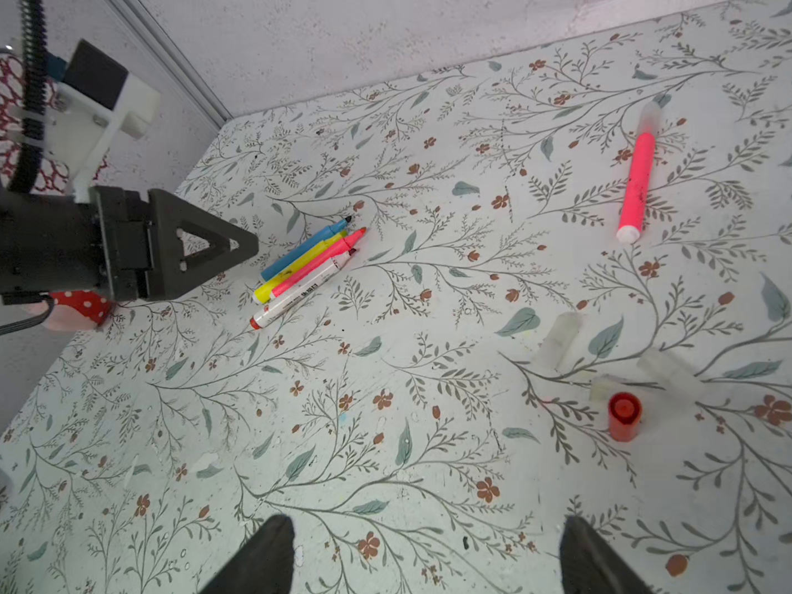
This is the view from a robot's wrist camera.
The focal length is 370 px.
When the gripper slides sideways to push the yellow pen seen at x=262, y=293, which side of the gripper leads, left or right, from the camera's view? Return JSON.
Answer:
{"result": "left"}
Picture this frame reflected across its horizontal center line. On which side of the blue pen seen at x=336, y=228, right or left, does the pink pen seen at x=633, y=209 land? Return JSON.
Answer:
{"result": "right"}
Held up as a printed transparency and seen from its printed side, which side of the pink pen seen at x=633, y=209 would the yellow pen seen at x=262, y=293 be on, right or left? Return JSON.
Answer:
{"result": "left"}
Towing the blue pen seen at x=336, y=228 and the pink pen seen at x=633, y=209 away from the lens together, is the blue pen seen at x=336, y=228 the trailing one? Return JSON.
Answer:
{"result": "no"}
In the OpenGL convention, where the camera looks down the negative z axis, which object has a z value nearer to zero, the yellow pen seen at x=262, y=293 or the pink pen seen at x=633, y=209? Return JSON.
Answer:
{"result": "the pink pen"}
